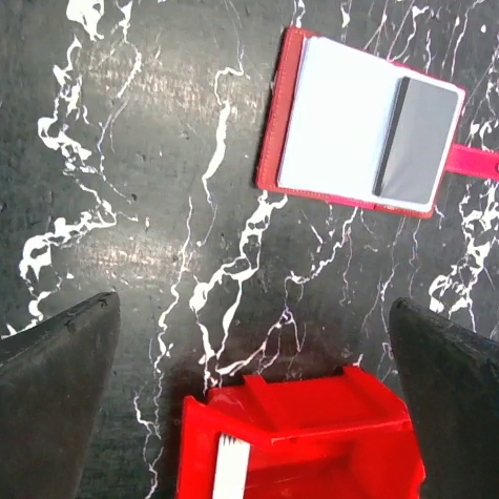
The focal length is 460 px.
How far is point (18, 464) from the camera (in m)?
0.09
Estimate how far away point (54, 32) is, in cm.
25.9
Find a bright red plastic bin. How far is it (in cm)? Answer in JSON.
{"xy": [325, 428], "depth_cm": 32.3}
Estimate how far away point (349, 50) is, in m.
0.33
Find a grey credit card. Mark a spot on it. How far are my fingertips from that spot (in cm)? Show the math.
Where the fingertips would meet: pixel (252, 305), depth ≈ 14.9 cm
Grey credit card: pixel (427, 104), depth ≈ 36.7 cm
Ahead = object depth - fingertip depth = 36.7 - 14.9 = 21.8 cm
Right of the fingertips ≈ 13.8 cm
Down from the fingertips ≈ -13.7 cm
Total distance = sqrt(ahead^2 + right^2 + down^2) = sqrt(21.8^2 + 13.8^2 + (-13.7)^2) = 29.2 cm
